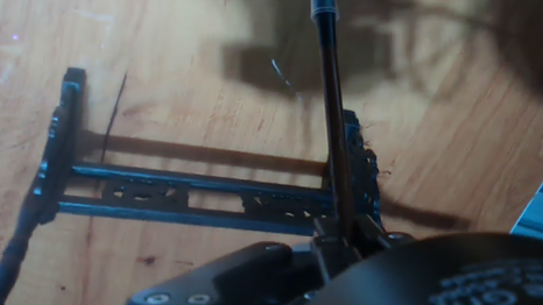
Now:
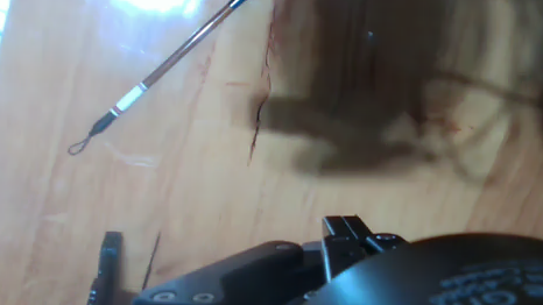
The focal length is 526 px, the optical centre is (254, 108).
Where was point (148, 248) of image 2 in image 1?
[114, 88]
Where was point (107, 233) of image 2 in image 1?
[69, 69]
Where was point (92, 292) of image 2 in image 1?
[54, 120]
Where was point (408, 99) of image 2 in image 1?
out of view
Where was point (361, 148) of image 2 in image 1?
out of view
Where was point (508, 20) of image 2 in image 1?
out of view
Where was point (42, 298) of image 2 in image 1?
out of view
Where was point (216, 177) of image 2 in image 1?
[189, 15]
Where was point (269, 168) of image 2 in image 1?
[247, 8]
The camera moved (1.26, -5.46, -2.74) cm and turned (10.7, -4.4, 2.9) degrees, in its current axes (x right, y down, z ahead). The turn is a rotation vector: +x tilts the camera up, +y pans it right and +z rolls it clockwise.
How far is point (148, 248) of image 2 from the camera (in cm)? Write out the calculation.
Match in image 1: (114, 88)
Lens distortion: small
Without the rotation = (114, 88) rotated by (-10.7, 4.4, -2.9) degrees = (157, 192)
Parallax in y = 192 - 248 = -56 px
Pixels from centre = 192 - 108 = 84 px
Depth = (focal length · move down - pixels from centre · move ahead) / parallax = (526 · (-5.46) - 84 · (-2.74)) / (-56) = (-2871.96 - (-230.16)) / (-56) = -2641.8 / (-56) = 47.2 cm
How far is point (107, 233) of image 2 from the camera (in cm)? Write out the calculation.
Match in image 1: (69, 69)
Lens distortion: small
Without the rotation = (69, 69) rotated by (-10.7, 4.4, -2.9) degrees = (113, 176)
Parallax in y = 176 - 233 = -57 px
Pixels from centre = 176 - 108 = 68 px
Depth = (focal length · move down - pixels from centre · move ahead) / parallax = (526 · (-5.46) - 68 · (-2.74)) / (-57) = (-2871.96 - (-186.32)) / (-57) = -2685.64 / (-57) = 47.1 cm
